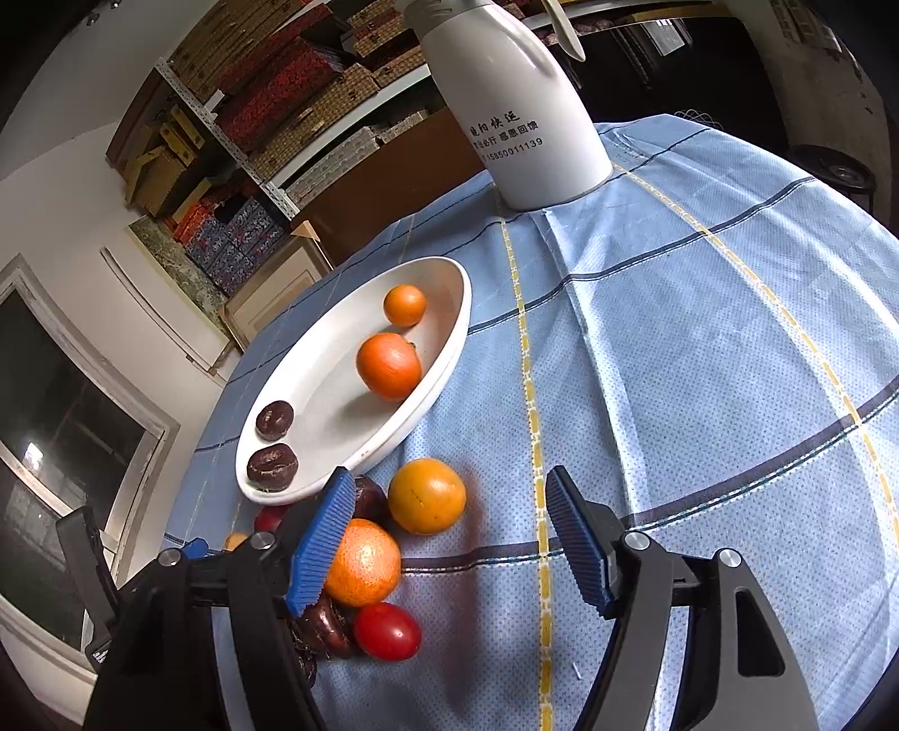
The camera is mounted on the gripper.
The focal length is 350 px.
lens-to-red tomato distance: 11.7 centimeters.
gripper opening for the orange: 3.7 centimeters.
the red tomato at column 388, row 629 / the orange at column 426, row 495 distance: 6.4 centimeters.
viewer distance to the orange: 14.9 centimeters.
